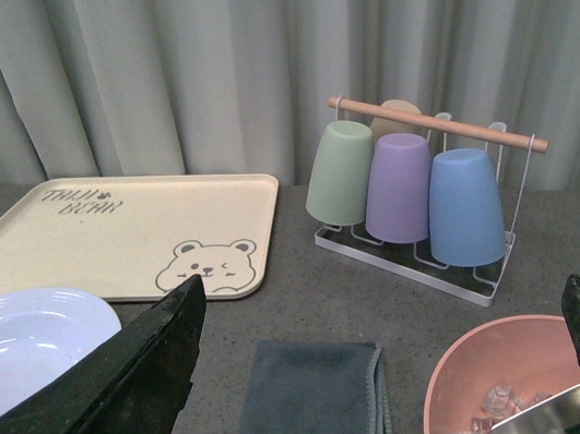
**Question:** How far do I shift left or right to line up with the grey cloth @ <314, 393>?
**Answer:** My estimate is 3.1 cm to the left.

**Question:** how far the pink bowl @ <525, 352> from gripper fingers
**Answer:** The pink bowl @ <525, 352> is 29.6 cm away.

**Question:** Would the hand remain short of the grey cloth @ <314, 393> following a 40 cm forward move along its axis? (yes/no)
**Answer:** no

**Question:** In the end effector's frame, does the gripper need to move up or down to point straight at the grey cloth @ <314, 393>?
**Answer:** It's down in the gripper's frame.

